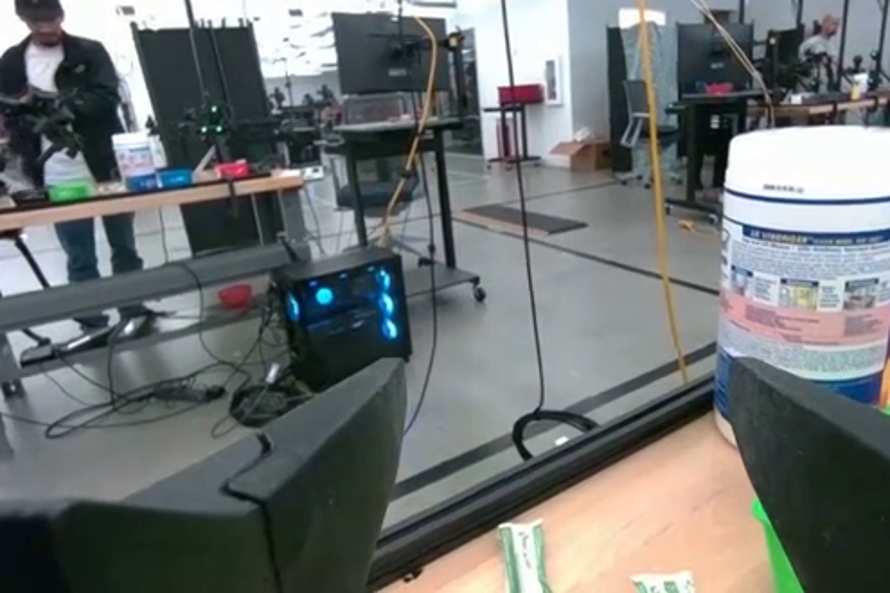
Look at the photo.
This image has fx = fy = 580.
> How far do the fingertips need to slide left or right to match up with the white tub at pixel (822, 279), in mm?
164 mm to the right or so.
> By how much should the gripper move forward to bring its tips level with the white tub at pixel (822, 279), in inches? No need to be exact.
Looks like 8 in.
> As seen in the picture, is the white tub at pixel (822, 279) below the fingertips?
No.
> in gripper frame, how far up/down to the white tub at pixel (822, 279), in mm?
Go 57 mm down.
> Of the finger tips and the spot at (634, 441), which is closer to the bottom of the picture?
The spot at (634, 441) is closer to the bottom edge than the finger tips.
